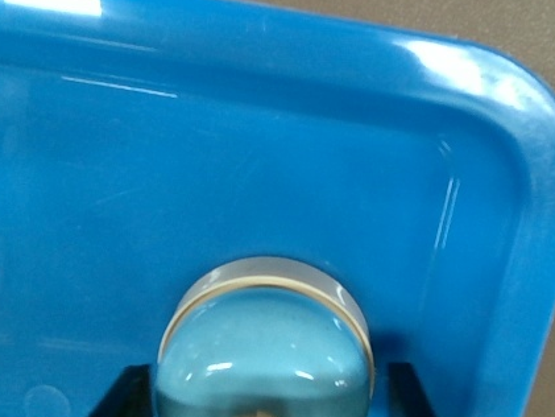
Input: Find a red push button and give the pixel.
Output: I can't spot any red push button.
Input: What's the camera's distance to the spot at pixel (231,133)? Reply in plain English.
Output: It's 0.145 m away.
Input: How far is the blue bell seen at (264,372) from me, looking through this camera? Reply in plain English.
Output: Roughly 0.124 m from the viewpoint.
